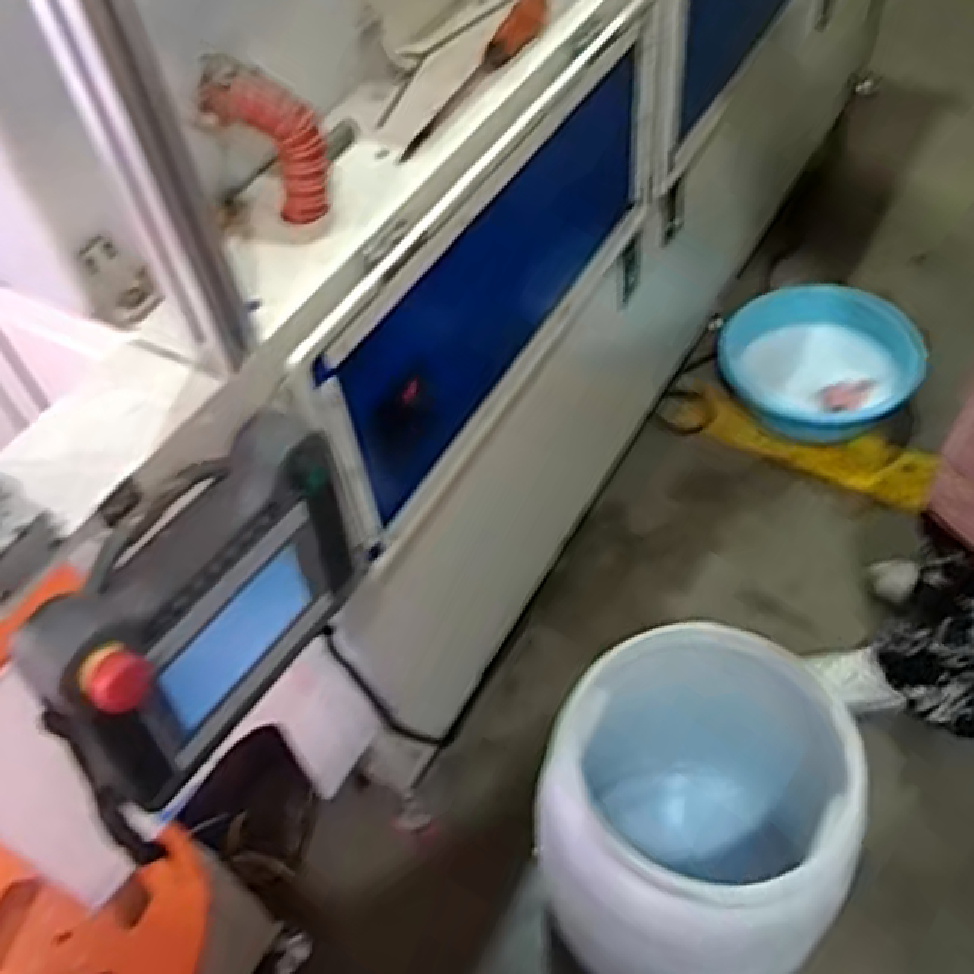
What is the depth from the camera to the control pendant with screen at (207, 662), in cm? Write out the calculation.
Edge pixels: (323, 434), (77, 758)
Real size parallel to the image plane ≈ 33.5 cm
Size in pixels = √((323 − 77)² + (758 − 434)²) = 407 px
Focal length ≈ 970 px
Distance from the camera = focal length × real size ÷ size in pixels = 970 × 33.5 ÷ 407 = 79.8 cm
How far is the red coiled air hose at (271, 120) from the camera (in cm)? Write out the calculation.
Edge pixels: (212, 79), (320, 220)
Real size parallel to the image plane ≈ 15.8 cm
Size in pixels = √((320 − 212)² + (220 − 79)²) = 178 px
Distance from the camera = focal length × real size ÷ size in pixels = 970 × 15.8 ÷ 178 = 86.1 cm
